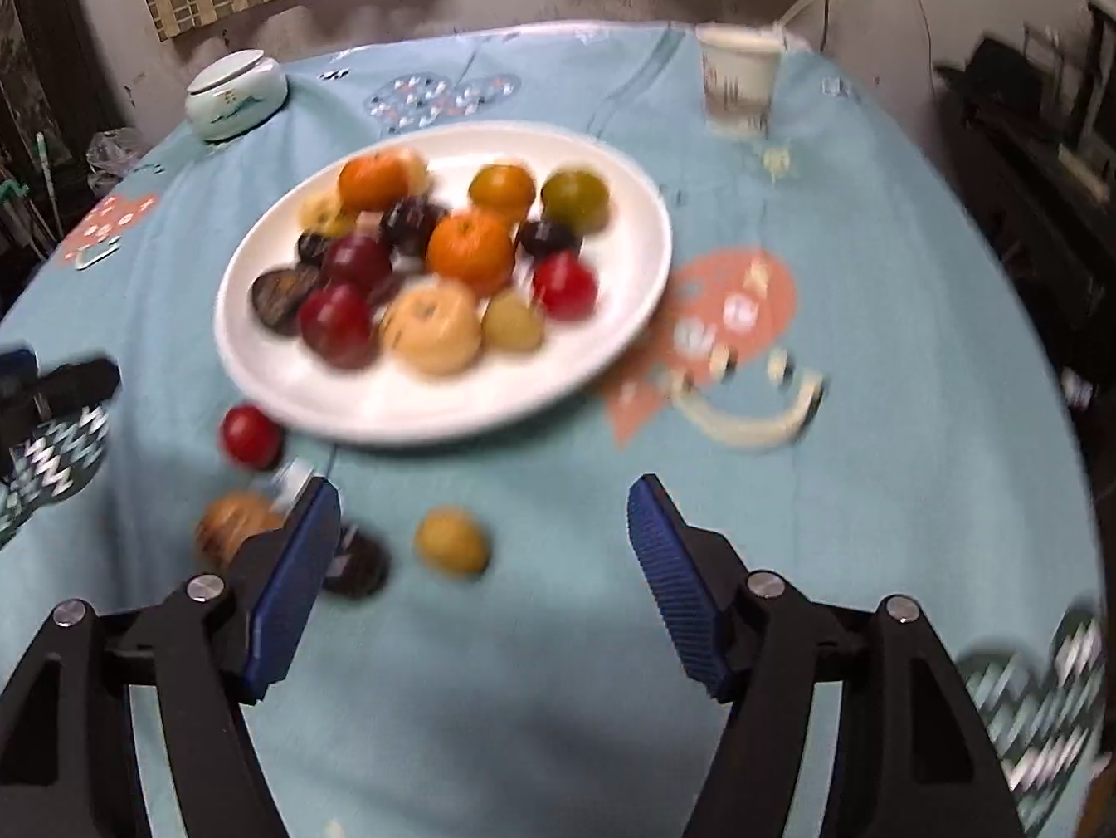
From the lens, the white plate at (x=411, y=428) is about 19.3 cm away.
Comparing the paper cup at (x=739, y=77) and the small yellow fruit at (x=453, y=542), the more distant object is the paper cup.
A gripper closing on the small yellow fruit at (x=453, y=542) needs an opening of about 3.0 cm.
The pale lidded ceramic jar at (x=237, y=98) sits 50.0 cm from the camera.
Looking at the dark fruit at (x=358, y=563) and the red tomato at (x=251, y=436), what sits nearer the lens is the dark fruit.
